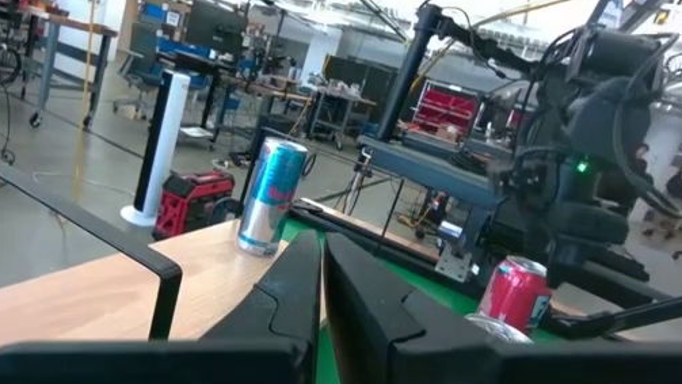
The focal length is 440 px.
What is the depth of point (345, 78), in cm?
484.2
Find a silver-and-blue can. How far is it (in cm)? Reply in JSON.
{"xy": [282, 154], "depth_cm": 49.7}
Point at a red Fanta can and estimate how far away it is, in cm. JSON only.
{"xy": [517, 296], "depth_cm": 49.5}
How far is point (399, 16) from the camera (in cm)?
470.6
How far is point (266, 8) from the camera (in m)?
4.945
